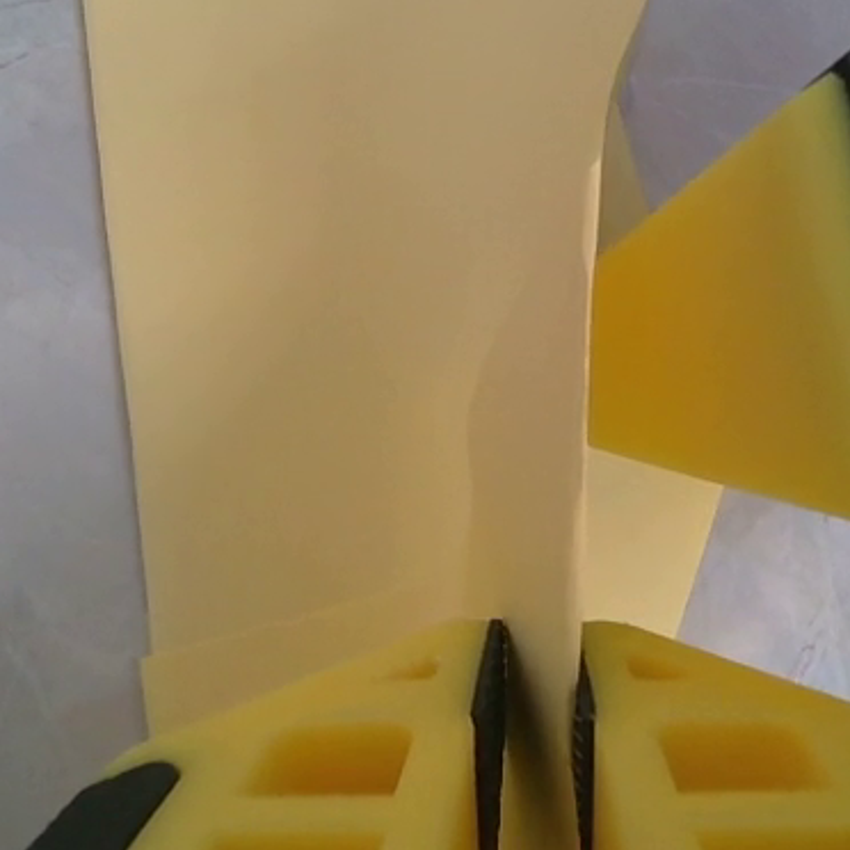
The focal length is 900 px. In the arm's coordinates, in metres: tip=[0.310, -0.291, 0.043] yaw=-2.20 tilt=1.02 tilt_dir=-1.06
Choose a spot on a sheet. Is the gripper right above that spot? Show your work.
Sheet: pixel (314, 234)
Going straight down, the gripper lands at: (533, 666)
Gap right in the image ≈ -0.020 m
Gap up in the image ≈ 0.057 m
Image right, in the arm's axes = (cos(yaw), sin(yaw)) = (cos(-2.20), sin(-2.20)) = (-0.589, -0.808)
Image up, in the arm's axes = (-sin(yaw), cos(yaw)) = (0.808, -0.589)
Move = gap right × image right + gap up × image up = -0.020 × (-0.589, -0.808) + 0.057 × (0.808, -0.589) = (0.058, -0.017) m
Goal = tip + move = (0.310, -0.291) + (0.058, -0.017) = (0.368, -0.308) m
Length of the move = √(0.058² + (-0.017)²) = 0.060 m
Lined up (within 0.02 m)? 0.060 ≥ 0.02, so no
